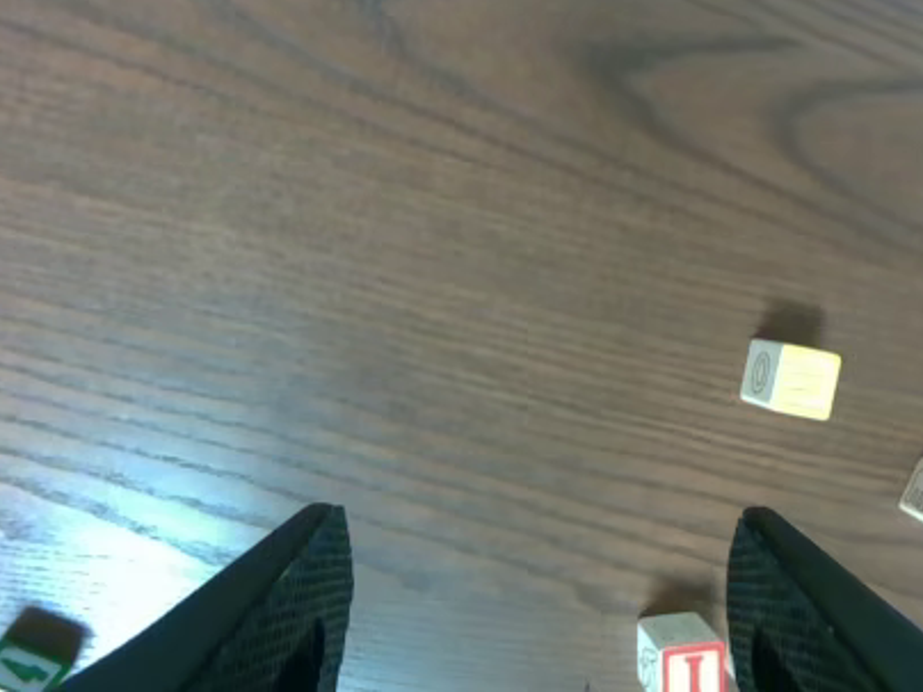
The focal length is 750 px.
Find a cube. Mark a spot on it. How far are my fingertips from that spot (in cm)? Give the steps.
Where the fingertips would meet: pixel (526, 544), depth ≈ 9.5 cm
Cube: pixel (789, 382), depth ≈ 33.3 cm
Ahead = object depth − fingertip depth = 33.3 − 9.5 = 23.8 cm
Right of the fingertips ≈ 11.6 cm
Down from the fingertips ≈ 1.2 cm
Straight-line distance = √(ahead² + right² + down²) = √(23.8² + 11.6² + 1.2²) = 26.5 cm
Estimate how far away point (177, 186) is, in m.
0.310
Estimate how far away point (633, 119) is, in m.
0.350
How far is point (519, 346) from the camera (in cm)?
33.9
